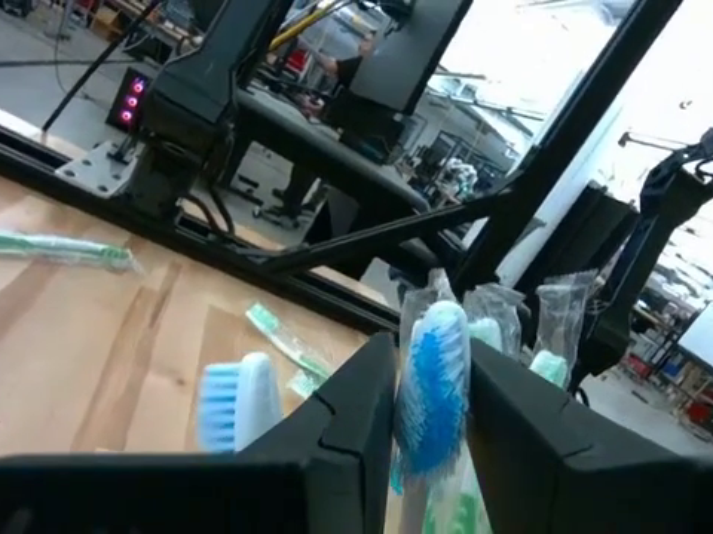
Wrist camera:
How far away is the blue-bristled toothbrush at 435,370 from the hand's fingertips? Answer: The gap is 2.2 cm.
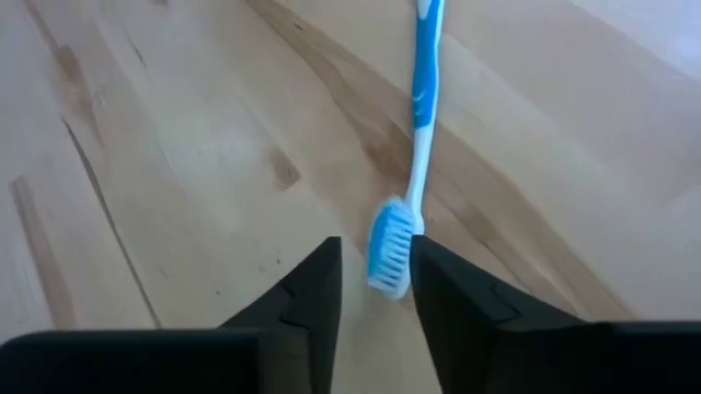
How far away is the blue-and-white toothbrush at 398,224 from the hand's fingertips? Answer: The gap is 2.4 cm.
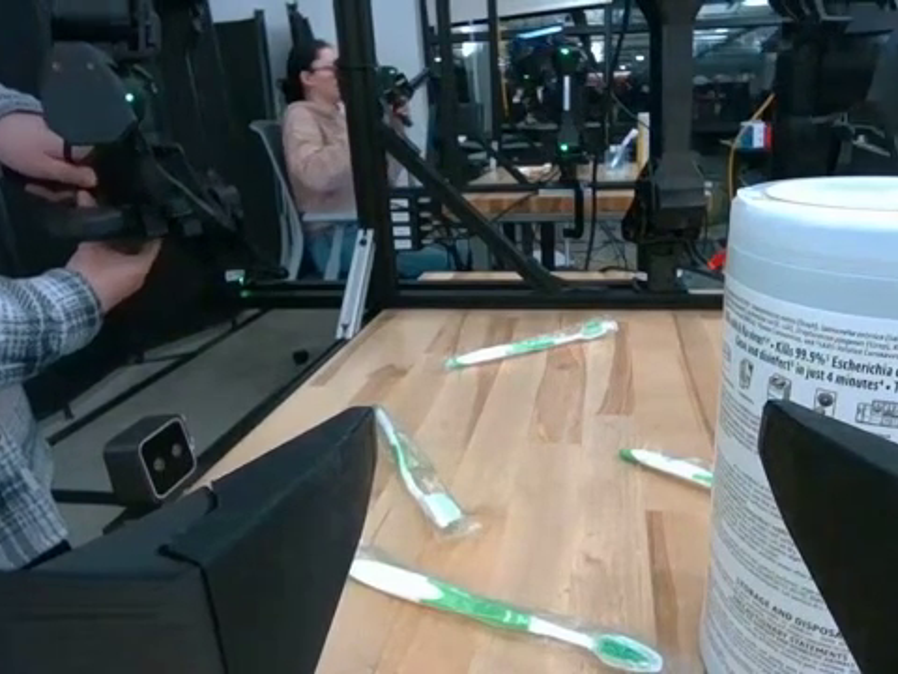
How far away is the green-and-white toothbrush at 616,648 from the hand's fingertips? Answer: The gap is 22.3 cm.
